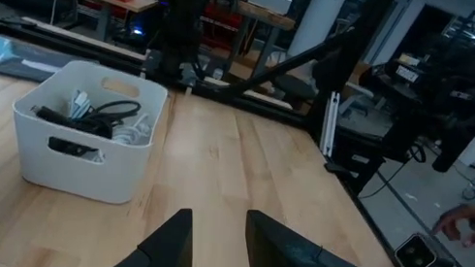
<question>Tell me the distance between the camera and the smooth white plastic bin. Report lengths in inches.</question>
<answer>12.4</answer>
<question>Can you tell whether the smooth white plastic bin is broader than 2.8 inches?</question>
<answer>Yep</answer>
